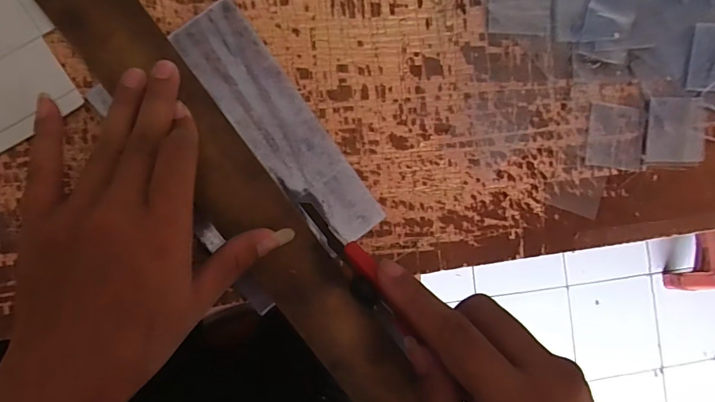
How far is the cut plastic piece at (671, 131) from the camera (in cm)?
30.8
